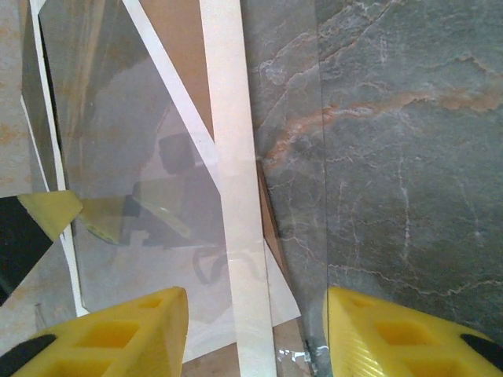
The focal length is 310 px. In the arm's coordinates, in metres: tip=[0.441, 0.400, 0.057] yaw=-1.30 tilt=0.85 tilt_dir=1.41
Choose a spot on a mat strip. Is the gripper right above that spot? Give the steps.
Mat strip: at (236, 196)
Going straight down, the gripper lands at: (313, 273)
Error right in the image: about -0.039 m
Error up in the image: about 0.024 m
Image right, in the arm's axes = (cos(yaw), sin(yaw)) = (cos(-1.30), sin(-1.30)) = (0.267, -0.964)
Image up, in the arm's axes = (-sin(yaw), cos(yaw)) = (0.964, 0.267)
Move = error right * image right + error up * image up = -0.039 * (0.267, -0.964) + 0.024 * (0.964, 0.267) = (0.013, 0.044) m
Target = tip + move = (0.441, 0.400) + (0.013, 0.044) = (0.454, 0.444) m
Distance to move = sqrt(0.013^2 + 0.044^2) = 0.046 m
Lined up (within 0.02 m)? 0.046 >= 0.02, so no
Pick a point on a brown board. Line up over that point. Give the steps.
Brown board: at (181, 47)
Going straight down, the gripper lands at: (313, 273)
Error right in the image: about -0.075 m
Error up in the image: about 0.095 m
Image right, in the arm's axes = (cos(yaw), sin(yaw)) = (cos(-1.30), sin(-1.30)) = (0.267, -0.964)
Image up, in the arm's axes = (-sin(yaw), cos(yaw)) = (0.964, 0.267)
Move = error right * image right + error up * image up = -0.075 * (0.267, -0.964) + 0.095 * (0.964, 0.267) = (0.072, 0.098) m
Target = tip + move = (0.441, 0.400) + (0.072, 0.098) = (0.513, 0.498) m
Distance to move = sqrt(0.072^2 + 0.098^2) = 0.122 m
Lined up already (within 0.02 m)? 0.122 >= 0.02, so no
